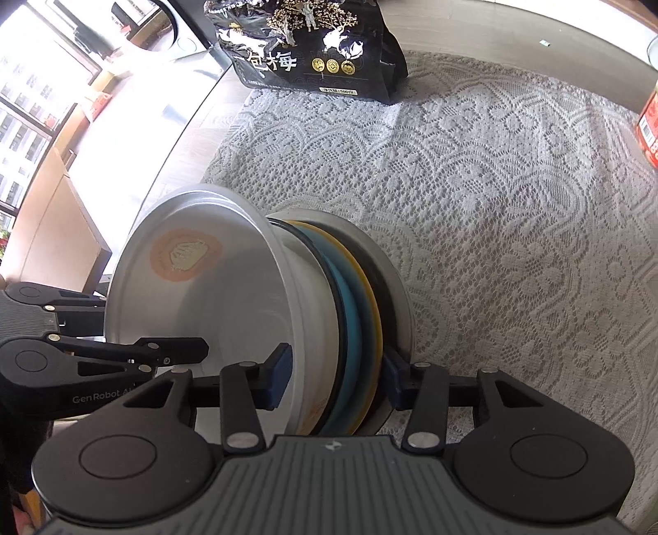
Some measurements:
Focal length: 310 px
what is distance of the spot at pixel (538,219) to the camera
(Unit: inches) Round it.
9 inches
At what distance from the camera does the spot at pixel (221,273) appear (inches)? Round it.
6 inches
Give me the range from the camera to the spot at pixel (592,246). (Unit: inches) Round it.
8 inches
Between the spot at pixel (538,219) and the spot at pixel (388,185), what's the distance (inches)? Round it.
6 inches
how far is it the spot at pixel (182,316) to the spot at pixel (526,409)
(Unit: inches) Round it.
7 inches
